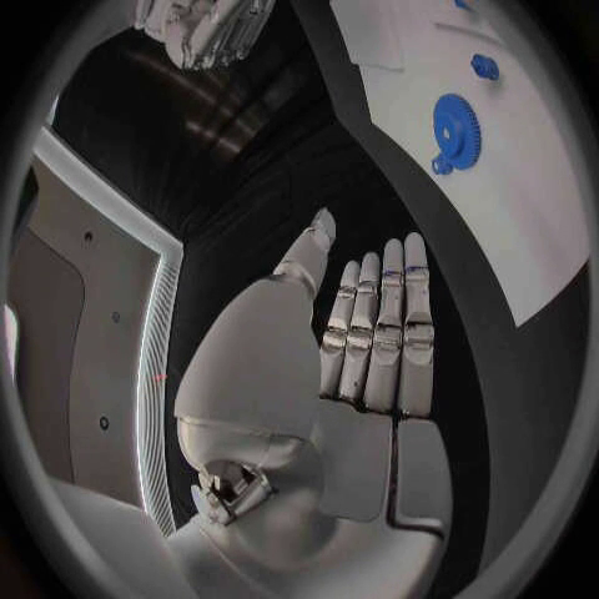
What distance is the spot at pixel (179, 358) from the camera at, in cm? Its depth is about 104.6 cm.
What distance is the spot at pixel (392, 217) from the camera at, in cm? Its depth is about 58.2 cm.
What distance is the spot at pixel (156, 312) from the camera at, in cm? Its depth is about 115.8 cm.
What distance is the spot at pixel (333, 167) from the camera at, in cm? Its depth is about 80.1 cm.
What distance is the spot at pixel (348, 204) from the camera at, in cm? Its depth is about 69.9 cm.
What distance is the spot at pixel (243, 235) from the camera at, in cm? Its depth is about 101.0 cm.
